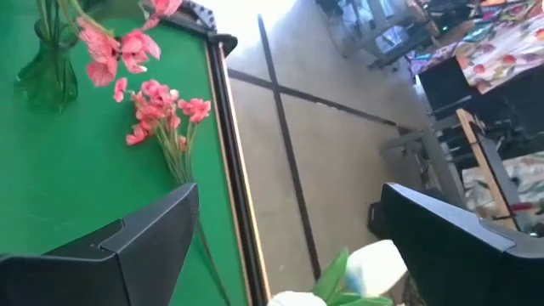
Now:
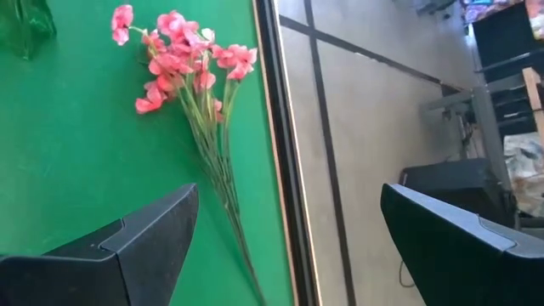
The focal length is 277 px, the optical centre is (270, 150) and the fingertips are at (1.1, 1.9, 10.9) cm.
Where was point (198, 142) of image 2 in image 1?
[169, 163]
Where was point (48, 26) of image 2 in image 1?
[74, 92]
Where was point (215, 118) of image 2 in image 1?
[180, 148]
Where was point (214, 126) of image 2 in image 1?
[180, 153]
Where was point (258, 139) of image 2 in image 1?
[214, 164]
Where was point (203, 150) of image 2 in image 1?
[172, 169]
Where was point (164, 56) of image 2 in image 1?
[146, 107]
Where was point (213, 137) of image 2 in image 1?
[179, 160]
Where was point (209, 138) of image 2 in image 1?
[176, 161]
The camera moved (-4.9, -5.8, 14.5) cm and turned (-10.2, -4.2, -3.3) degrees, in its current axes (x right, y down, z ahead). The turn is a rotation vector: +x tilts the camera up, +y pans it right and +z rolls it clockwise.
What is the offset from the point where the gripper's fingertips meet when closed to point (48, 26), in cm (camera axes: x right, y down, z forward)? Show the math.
Match in image 1: (74, 92)
Lens distortion: small
Corrected for the turn = (74, 92) rotated by (10.2, 4.2, 3.3) degrees = (98, 31)
Disparity in x = 98 − 48 = 50 px
Pixels from centre = 98 − 270 = -172 px
Depth = (focal length × move right − pixels from centre × move ahead) ÷ disparity = (277 × (-4.9) − (-172) × 14.5) ÷ 50 = (-1357.3 − (-2494)) ÷ 50 = 1136.7 ÷ 50 = 22.7 cm
Right of the camera ≈ -18.5 cm
Down from the camera ≈ -10.2 cm
Offset = (right, down, depth) − fingertips = (-18.5, -10.2, 22.7) − (1.1, 1.9, 10.9) = (-19.6, -12.1, 11.8) cm
Would the fingertips close on that exact spot? no
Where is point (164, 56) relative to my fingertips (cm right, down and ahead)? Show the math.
Match in image 1: (146, 107)
Lens distortion: small
Corrected for the turn = (146, 107) rotated by (10.2, 4.2, 3.3) degrees = (169, 50)
Disparity in y = 50 − 56 = -6 px, too small to triangulate
Depth ≈ 26.4 cm
Right of the camera = (x − centre x) × depth ÷ focal length = (164 − 270) × 26.4 ÷ 277 = -10.1 cm
Down from the camera = (y − centre y) × depth ÷ focal length = (56 − 150) × 26.4 ÷ 277 = -9.0 cm
Offset = (right, down, depth) − fingertips = (-10.1, -9.0, 26.4) − (1.1, 1.9, 10.9) = (-11.2, -10.9, 15.5) cm
Would the fingertips close on that exact spot? no
